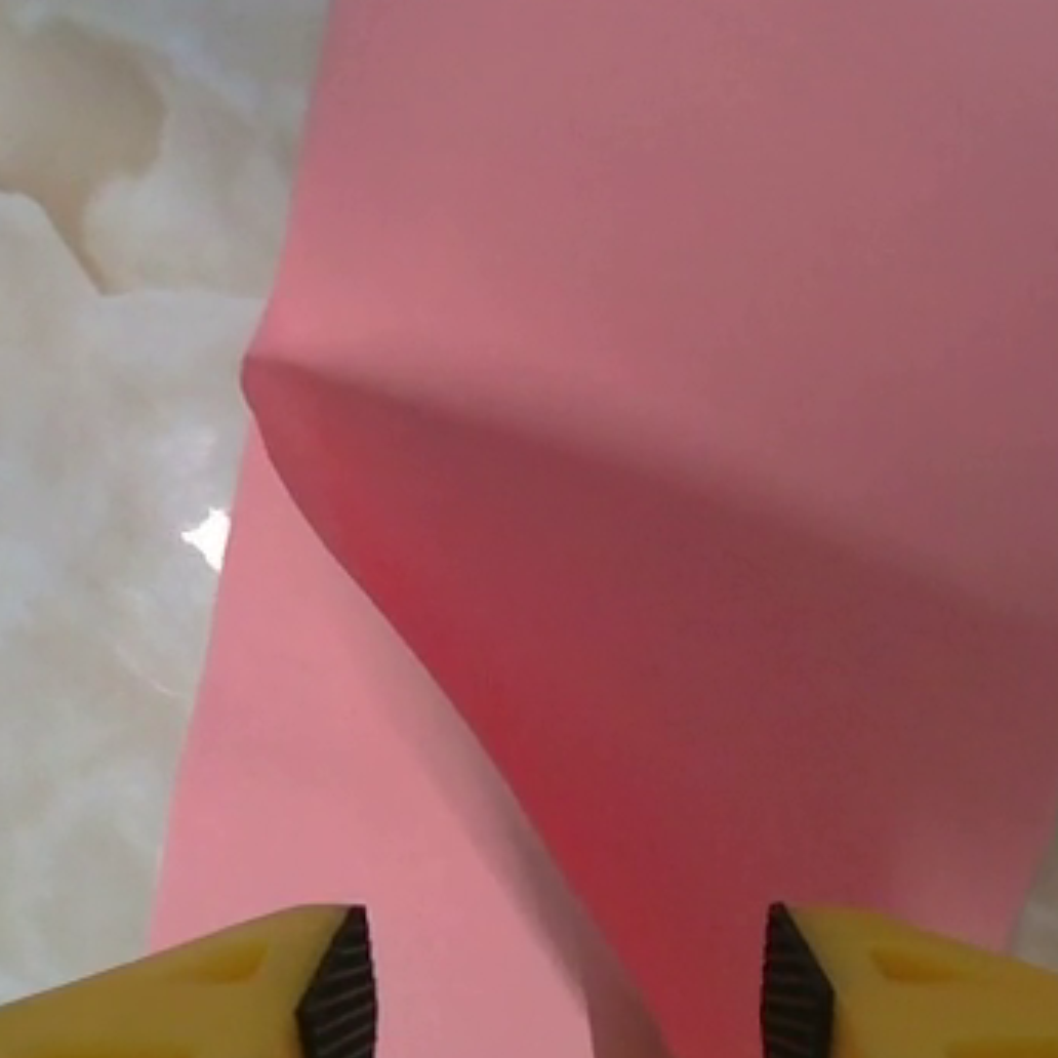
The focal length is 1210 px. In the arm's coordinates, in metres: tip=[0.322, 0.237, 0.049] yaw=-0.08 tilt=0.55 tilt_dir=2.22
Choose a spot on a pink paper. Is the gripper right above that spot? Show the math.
Pink paper: pixel (804, 133)
Going straight down, the gripper lands at: (703, 821)
Error right in the picture ≈ 0.010 m
Error up in the picture ≈ 0.071 m
Picture right, in the arm's axes = (cos(yaw), sin(yaw)) = (cos(-0.08), sin(-0.08)) = (0.997, -0.080)
Picture up, in the arm's axes = (-sin(yaw), cos(yaw)) = (0.080, 0.997)
Move = error right × picture right + error up × picture up = 0.010 × (0.997, -0.080) + 0.071 × (0.080, 0.997) = (0.016, 0.070) m
Goal = tip + move = (0.322, 0.237) + (0.016, 0.070) = (0.338, 0.307) m
Length of the move = √(0.016² + 0.070²) = 0.072 m
Lined up (within 0.02 m)? 0.072 ≥ 0.02, so no
